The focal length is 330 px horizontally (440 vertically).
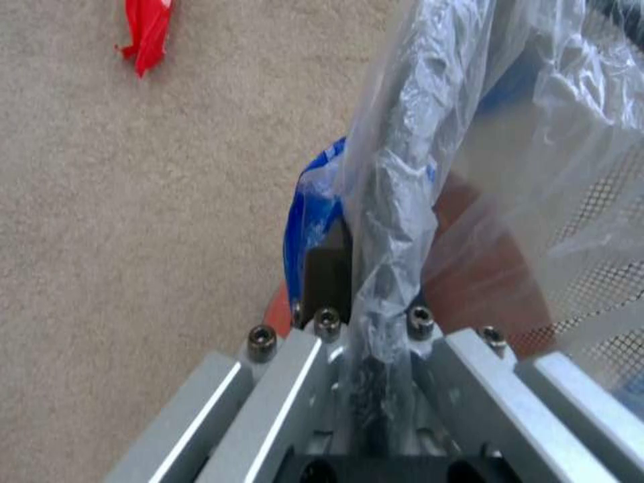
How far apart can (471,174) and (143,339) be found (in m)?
0.297

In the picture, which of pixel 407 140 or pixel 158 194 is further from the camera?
pixel 158 194

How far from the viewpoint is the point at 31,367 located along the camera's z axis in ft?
0.913

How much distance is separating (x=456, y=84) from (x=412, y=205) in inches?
1.44

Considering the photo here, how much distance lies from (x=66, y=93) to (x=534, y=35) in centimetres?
42.2

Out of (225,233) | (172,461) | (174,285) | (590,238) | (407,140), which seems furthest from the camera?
(225,233)

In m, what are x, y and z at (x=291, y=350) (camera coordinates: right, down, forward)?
(-0.008, 0.020, 0.082)

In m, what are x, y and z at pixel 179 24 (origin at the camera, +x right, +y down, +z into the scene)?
(-0.180, -0.203, 0.408)

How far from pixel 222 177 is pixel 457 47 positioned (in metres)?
0.310

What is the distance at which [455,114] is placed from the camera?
110mm

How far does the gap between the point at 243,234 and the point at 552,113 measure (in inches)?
11.47

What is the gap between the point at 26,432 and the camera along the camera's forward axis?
266 millimetres

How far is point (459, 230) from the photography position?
0.616 ft

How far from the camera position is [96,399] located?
11.22 inches

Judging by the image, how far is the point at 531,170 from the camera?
157 millimetres

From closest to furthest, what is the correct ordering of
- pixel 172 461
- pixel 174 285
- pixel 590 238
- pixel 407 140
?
pixel 172 461, pixel 407 140, pixel 590 238, pixel 174 285

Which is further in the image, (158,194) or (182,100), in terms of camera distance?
(182,100)

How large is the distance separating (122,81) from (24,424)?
0.268 meters

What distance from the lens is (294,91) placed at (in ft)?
1.410

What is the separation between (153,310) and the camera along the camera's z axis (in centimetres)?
31.7

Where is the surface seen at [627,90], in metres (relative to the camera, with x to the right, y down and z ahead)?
(0.119, -0.044, 0.130)

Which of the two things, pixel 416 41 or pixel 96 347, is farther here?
pixel 96 347

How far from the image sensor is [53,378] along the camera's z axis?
0.280 m
